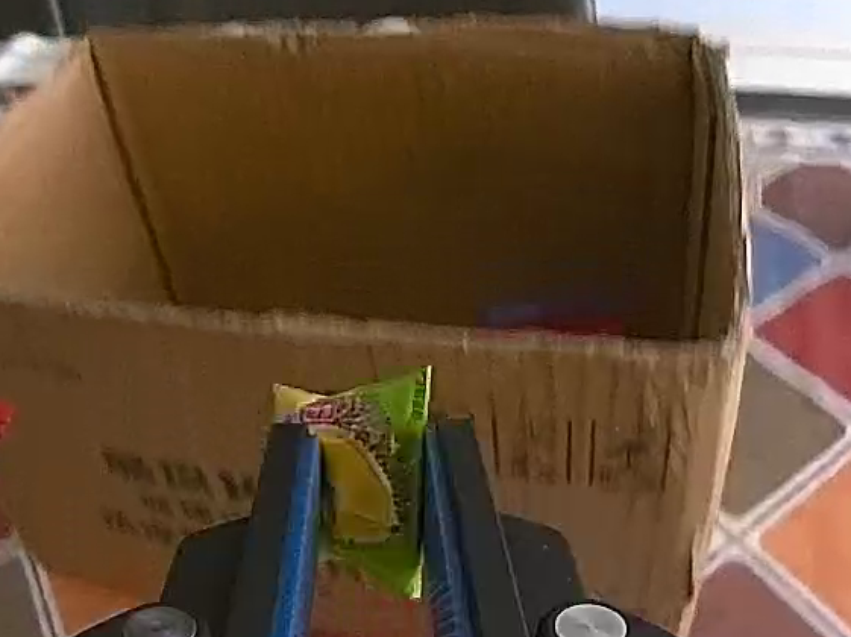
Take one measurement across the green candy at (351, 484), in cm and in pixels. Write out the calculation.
Physical size ≈ 2.5 cm
Edge pixels: (351, 387), (351, 574)
Size in the image = 574 - 387 = 187 px
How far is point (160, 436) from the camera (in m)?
0.233
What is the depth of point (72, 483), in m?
0.264
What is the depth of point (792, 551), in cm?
28.2
